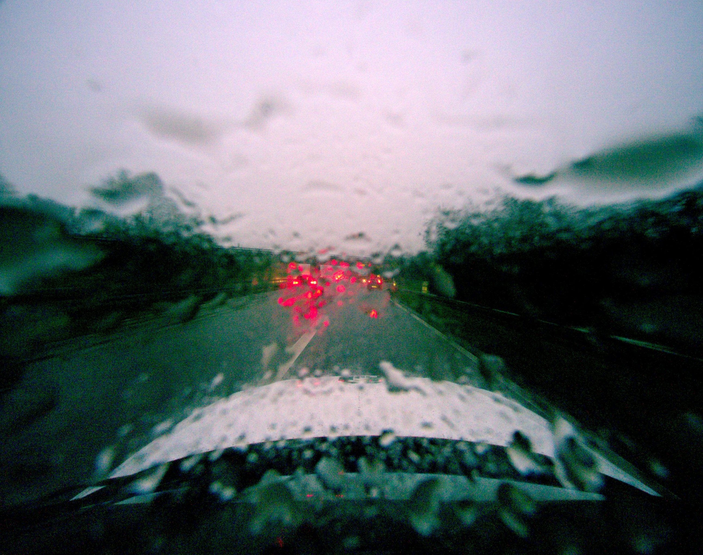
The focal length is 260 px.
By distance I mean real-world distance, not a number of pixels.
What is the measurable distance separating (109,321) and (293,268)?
375 inches

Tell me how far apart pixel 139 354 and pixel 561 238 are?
50.8 ft

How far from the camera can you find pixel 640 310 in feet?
31.2

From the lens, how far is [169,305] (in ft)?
43.5

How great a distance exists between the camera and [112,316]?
32.1 feet

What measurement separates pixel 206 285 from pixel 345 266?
57454mm

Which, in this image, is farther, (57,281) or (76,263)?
(76,263)

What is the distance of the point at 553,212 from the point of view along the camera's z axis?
12009 millimetres

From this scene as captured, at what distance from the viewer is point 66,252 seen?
38259 mm

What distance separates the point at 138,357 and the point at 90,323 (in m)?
5.73

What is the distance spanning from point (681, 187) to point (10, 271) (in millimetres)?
72324

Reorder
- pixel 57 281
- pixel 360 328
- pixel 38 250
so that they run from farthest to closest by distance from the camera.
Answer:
pixel 38 250 > pixel 57 281 > pixel 360 328

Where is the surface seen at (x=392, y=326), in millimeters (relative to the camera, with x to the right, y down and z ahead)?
(1068, 1484, 7823)

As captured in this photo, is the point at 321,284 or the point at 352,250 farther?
the point at 352,250

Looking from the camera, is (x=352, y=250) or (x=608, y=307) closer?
(x=608, y=307)

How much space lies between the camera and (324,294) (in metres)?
17.6

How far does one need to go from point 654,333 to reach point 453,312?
20.0 ft

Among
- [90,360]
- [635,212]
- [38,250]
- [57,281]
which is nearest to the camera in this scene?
[90,360]

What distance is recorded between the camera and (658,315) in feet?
28.9

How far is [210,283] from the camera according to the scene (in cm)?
1806

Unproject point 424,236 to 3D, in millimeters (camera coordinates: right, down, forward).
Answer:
(8843, -5149, 34372)

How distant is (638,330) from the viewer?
8.93m

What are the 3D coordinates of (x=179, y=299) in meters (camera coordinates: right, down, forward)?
(-10.65, 1.41, 15.82)
